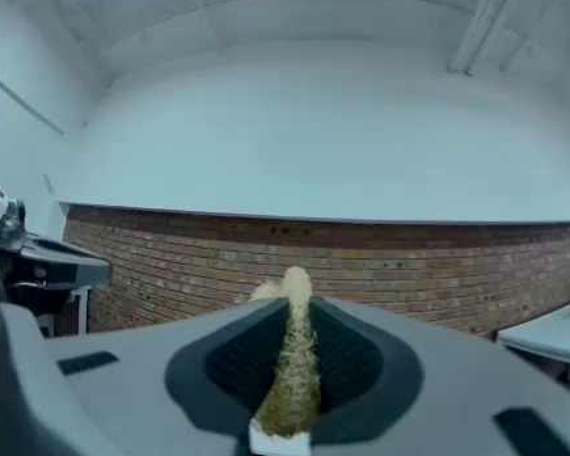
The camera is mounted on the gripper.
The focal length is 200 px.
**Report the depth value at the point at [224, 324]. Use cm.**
8.2cm

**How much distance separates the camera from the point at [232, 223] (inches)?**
46.9in

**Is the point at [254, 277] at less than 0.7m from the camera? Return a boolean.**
false

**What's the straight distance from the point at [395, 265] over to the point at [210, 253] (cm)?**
106.4cm

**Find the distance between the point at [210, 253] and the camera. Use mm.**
1174mm

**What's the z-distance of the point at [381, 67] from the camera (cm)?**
110.5cm

